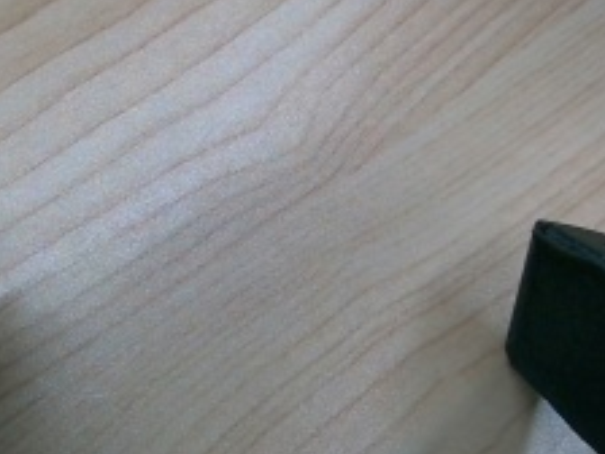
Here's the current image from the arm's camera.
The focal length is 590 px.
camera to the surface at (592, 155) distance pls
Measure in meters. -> I'd say 0.125 m.
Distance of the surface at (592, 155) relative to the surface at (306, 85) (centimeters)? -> 5.7 cm or so.
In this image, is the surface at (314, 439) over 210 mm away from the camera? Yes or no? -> no
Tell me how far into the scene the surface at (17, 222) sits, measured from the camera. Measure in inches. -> Depth: 3.9 in.
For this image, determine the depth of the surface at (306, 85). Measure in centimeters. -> The camera is 12.2 cm from the surface at (306, 85).
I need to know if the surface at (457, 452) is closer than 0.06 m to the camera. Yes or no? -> no
